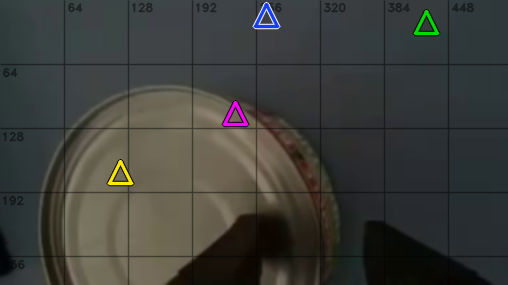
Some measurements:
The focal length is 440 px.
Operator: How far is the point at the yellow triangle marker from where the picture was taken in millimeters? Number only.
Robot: 123
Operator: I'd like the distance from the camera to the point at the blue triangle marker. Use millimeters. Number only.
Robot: 136
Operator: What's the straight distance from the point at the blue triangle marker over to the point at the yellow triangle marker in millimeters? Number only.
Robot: 64
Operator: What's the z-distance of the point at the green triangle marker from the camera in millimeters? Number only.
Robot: 119
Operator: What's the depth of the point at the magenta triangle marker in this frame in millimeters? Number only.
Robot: 111
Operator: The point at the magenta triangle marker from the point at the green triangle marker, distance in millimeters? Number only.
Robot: 59
